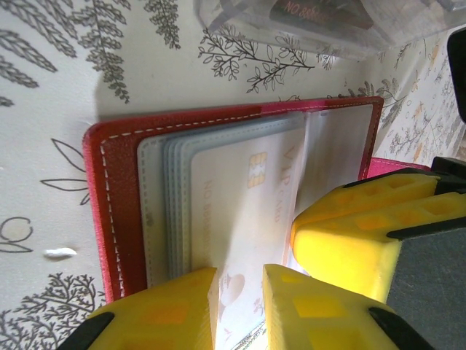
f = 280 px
Q1. What's the horizontal offset of the pockets seen at x=161, y=212 from the tool tip in this view? Reply in plain English.
A1. Estimate: 2.2cm to the left.

Q2. Gripper-to-pale card seen at x=247, y=197 alignment offset, please. Reply in plain English.
A2. Translate 0.2cm to the right and 2.4cm up.

Q3. What advance is still needed to bring the fingertips level with the pale card seen at x=247, y=197? Reply in plain English.
A3. 1.2cm.

